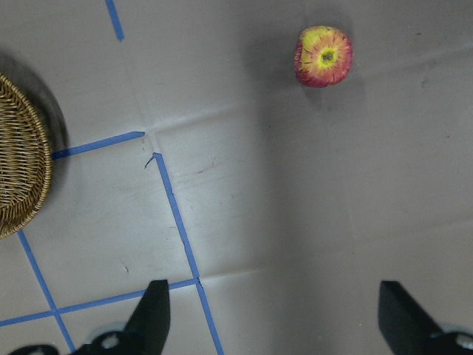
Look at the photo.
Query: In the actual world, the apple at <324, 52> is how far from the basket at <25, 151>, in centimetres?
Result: 41.5 cm.
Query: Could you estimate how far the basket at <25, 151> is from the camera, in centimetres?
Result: 47.4 cm.
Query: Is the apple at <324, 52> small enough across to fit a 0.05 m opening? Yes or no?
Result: No.
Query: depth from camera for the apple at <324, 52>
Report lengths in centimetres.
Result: 38.5 cm.
